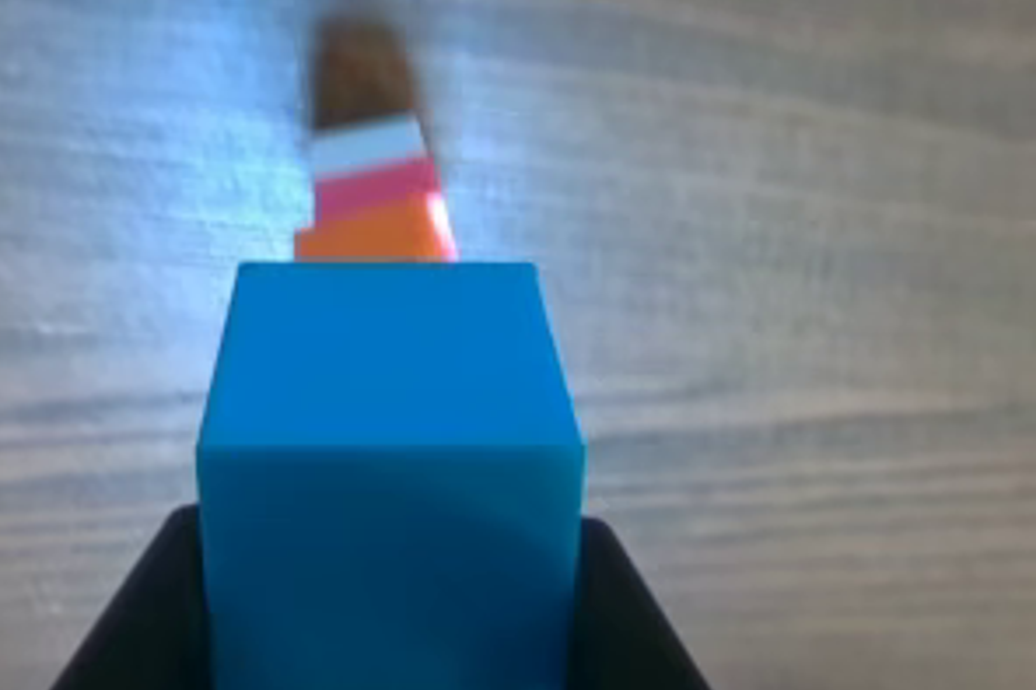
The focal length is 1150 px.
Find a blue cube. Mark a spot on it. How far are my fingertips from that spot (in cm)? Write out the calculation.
Where the fingertips would meet: at (404, 543), depth: about 9.9 cm
Blue cube: at (393, 446), depth: about 7.3 cm
Forward = object depth - fingertip depth = 7.3 - 9.9 = -2.6 cm
Right of the fingertips: about -0.1 cm
Down from the fingertips: about -1.4 cm
Total distance = sqrt(forward^2 + right^2 + down^2) = sqrt((-2.6)^2 + (-0.1)^2 + (-1.4)^2) = 3.0 cm
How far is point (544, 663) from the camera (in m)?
0.08
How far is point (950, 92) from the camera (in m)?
0.28
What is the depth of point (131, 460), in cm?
28.9
